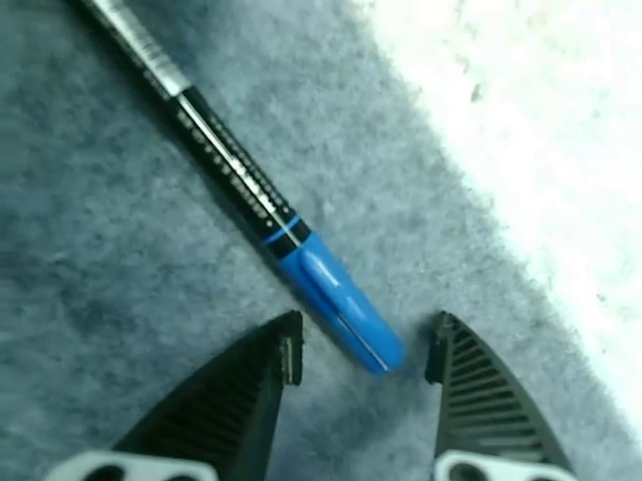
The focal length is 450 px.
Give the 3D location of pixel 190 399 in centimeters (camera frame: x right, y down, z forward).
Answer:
(-2.8, 3.2, 9.0)

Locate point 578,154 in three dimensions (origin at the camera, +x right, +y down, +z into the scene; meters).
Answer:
(0.064, -0.023, 0.118)

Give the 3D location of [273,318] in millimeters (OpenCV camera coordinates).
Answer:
(-16, 20, 119)

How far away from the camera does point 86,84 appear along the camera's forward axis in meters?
0.102

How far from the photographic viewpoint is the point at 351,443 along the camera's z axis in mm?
130

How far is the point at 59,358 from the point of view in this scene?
0.115 metres

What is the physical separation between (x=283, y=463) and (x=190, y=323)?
4.9 centimetres

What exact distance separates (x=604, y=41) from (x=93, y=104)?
0.405ft

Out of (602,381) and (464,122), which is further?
(602,381)

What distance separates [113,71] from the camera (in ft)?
0.334

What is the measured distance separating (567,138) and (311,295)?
3.03 inches

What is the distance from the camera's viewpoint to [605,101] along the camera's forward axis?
0.380ft

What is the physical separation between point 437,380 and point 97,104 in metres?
0.102

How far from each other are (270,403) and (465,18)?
99 mm

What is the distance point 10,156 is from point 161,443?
7.4 cm

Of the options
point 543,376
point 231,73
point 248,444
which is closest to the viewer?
point 248,444

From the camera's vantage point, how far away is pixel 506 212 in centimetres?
11.9

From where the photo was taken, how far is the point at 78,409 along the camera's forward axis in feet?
0.389

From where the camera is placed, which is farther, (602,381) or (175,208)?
(602,381)

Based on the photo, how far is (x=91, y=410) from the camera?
0.119m

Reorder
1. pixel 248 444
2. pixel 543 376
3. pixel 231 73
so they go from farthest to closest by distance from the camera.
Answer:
pixel 543 376 > pixel 231 73 > pixel 248 444

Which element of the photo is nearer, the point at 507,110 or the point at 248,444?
the point at 248,444

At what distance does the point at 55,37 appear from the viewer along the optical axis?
99 millimetres
